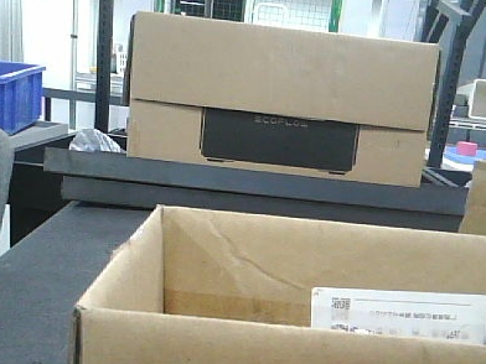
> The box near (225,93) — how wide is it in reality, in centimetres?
About 22.2 cm
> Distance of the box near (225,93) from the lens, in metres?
About 0.963 m
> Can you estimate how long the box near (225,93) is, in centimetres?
About 48.7 cm
